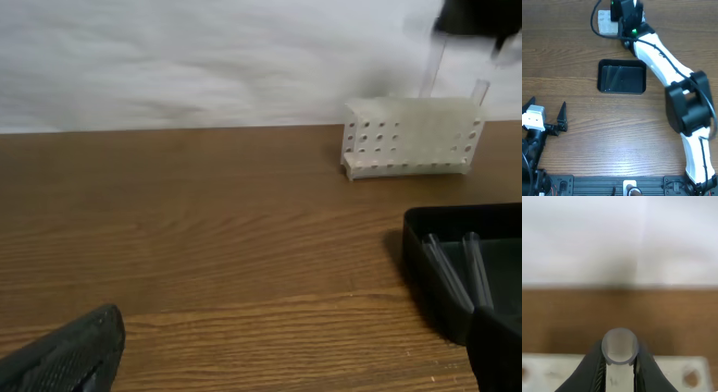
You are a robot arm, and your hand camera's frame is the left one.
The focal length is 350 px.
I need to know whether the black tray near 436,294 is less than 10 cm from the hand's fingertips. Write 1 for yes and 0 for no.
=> 0
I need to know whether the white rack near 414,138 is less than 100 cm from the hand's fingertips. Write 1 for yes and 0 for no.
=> 1
